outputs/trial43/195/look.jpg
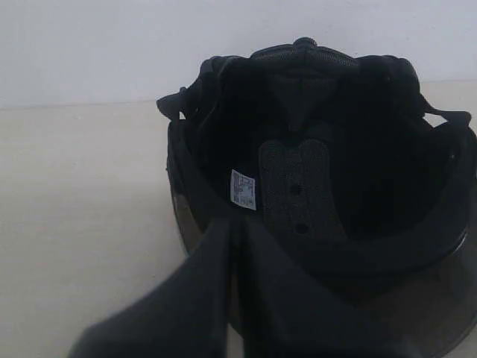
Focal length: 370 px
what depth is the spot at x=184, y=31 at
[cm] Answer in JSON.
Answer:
{"result_cm": 61.0}
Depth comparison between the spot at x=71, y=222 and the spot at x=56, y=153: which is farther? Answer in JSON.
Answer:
{"result": "spot at x=56, y=153"}
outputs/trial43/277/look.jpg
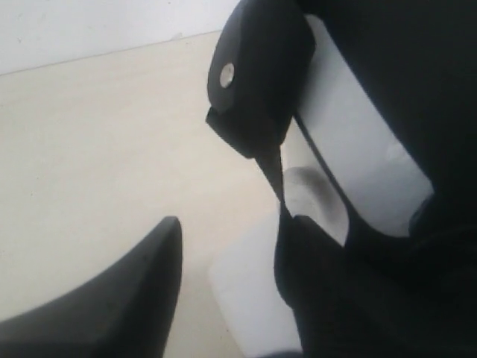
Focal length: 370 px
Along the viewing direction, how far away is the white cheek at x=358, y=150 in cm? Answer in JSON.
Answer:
{"result_cm": 9.4}
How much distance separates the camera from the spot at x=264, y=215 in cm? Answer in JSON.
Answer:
{"result_cm": 43.8}
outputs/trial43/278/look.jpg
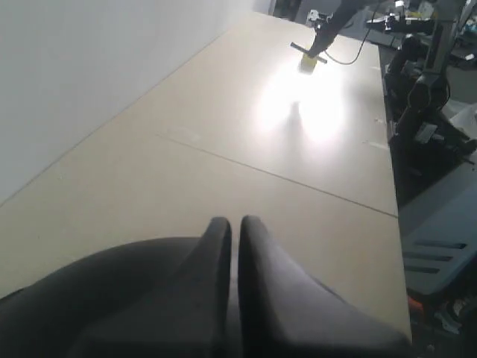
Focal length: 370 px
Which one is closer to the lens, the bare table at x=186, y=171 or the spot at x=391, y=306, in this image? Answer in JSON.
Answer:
{"result": "spot at x=391, y=306"}
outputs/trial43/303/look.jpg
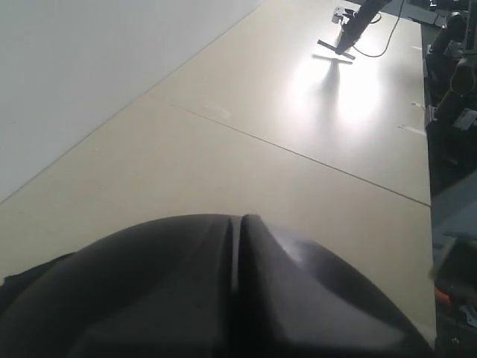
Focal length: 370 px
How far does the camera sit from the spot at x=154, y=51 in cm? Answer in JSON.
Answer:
{"result_cm": 77.6}
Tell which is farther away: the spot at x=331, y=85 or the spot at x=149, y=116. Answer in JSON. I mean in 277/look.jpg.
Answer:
{"result": "spot at x=149, y=116"}
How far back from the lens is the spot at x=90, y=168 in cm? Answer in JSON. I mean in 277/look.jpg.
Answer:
{"result_cm": 44.5}
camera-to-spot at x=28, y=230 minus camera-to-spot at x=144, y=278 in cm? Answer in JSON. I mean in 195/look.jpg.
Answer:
{"result_cm": 5.6}
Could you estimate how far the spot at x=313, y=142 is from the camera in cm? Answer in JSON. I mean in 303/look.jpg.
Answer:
{"result_cm": 82.3}
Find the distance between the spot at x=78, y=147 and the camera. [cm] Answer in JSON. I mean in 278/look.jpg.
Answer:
{"result_cm": 74.1}
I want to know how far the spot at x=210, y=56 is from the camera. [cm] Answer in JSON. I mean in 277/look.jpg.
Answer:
{"result_cm": 58.9}
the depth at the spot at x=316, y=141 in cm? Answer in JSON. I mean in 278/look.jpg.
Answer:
{"result_cm": 93.4}
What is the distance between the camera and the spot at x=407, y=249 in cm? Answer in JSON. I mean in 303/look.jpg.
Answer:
{"result_cm": 63.7}
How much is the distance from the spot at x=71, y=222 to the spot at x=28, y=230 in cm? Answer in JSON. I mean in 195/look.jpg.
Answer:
{"result_cm": 4.3}
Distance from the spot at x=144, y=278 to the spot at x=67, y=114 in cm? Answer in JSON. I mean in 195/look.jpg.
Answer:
{"result_cm": 39.4}
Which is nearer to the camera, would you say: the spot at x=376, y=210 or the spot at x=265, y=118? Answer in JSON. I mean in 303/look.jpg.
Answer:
{"result": "spot at x=376, y=210"}
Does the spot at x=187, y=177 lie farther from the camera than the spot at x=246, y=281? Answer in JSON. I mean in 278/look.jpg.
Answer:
{"result": true}
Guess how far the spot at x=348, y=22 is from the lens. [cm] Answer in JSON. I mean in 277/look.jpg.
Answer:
{"result_cm": 9.5}
